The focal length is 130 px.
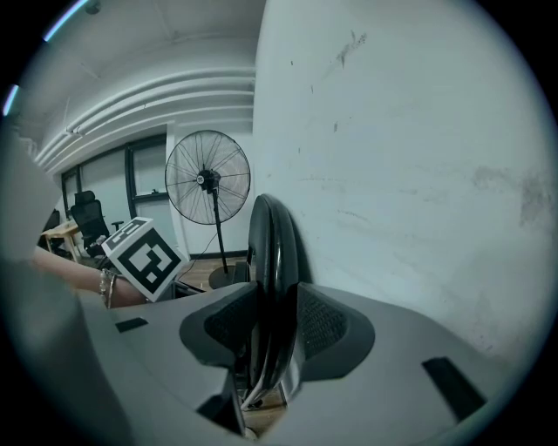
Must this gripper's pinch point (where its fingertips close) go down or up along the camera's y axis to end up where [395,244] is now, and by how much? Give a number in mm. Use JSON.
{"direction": "up", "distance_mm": 44}

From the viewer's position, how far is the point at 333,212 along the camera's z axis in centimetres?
8.3

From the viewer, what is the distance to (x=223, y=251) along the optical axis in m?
1.242

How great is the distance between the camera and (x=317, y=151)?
0.310 ft

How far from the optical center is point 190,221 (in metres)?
1.463

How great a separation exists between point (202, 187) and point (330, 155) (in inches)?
45.76

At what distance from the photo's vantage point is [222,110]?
1.197 m

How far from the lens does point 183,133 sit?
3.813 feet

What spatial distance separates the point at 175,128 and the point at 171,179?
81.9 cm

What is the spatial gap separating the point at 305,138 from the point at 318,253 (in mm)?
109

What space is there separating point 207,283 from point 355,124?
157.1 cm

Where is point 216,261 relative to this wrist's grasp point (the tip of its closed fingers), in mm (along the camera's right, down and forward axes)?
(-798, 463, 1501)

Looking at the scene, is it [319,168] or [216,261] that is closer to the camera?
[319,168]

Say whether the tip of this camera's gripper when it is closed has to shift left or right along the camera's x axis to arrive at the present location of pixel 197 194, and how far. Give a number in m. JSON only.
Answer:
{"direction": "left", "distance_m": 0.684}

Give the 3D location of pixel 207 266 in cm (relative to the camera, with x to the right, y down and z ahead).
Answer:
(-89.7, 55.2, 151.1)

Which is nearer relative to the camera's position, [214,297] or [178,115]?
[214,297]

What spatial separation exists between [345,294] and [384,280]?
0.034 metres

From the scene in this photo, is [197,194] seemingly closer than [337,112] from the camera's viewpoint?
No

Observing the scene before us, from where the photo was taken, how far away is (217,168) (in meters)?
0.963

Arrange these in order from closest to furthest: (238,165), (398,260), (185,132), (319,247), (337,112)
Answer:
(398,260) → (337,112) → (319,247) → (238,165) → (185,132)

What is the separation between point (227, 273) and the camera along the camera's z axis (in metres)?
1.328

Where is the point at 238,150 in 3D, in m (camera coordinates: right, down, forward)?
(-0.290, -0.531, 0.878)

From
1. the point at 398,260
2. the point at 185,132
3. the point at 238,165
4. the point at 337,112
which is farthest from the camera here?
the point at 185,132

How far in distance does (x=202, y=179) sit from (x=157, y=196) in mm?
1176

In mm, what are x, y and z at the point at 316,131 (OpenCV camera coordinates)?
(31, -73, 91)

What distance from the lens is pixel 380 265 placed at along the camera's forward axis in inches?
1.94

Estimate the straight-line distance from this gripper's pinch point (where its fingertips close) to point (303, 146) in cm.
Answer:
13.1
